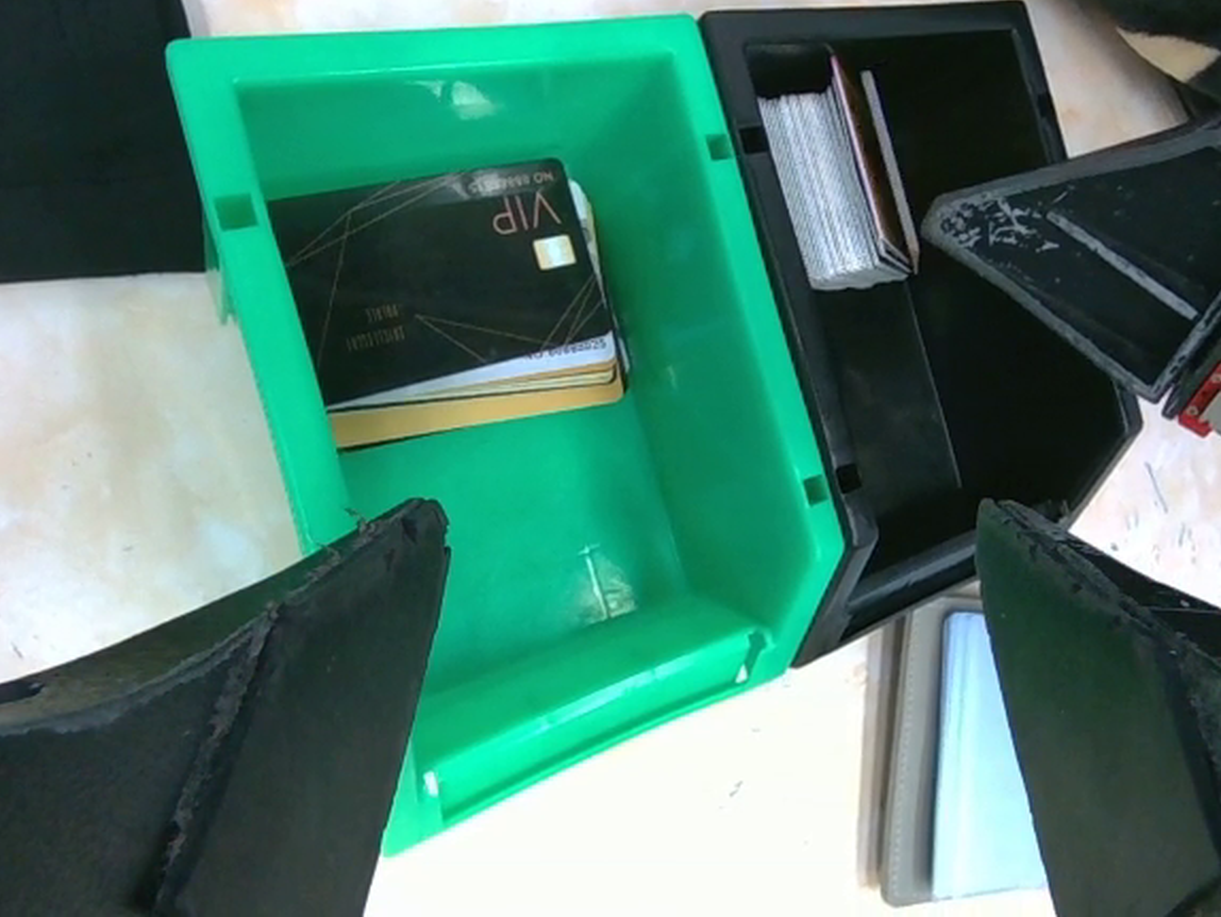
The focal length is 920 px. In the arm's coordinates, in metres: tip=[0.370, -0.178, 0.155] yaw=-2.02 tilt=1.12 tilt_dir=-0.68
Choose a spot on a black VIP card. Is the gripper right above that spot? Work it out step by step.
Black VIP card: at (439, 267)
Spot straight below the gripper: (507, 554)
Error right in the image ≈ -0.029 m
Error up in the image ≈ 0.075 m
Image right, in the arm's axes = (cos(yaw), sin(yaw)) = (cos(-2.02), sin(-2.02)) = (-0.434, -0.901)
Image up, in the arm's axes = (-sin(yaw), cos(yaw)) = (0.901, -0.434)
Move = error right × image right + error up × image up = -0.029 × (-0.434, -0.901) + 0.075 × (0.901, -0.434) = (0.080, -0.006) m
Goal = tip + move = (0.370, -0.178) + (0.080, -0.006) = (0.450, -0.184) m
Length of the move = √(0.080² + (-0.006)²) = 0.080 m
Lined up (within 0.02 m)? 0.080 ≥ 0.02, so no
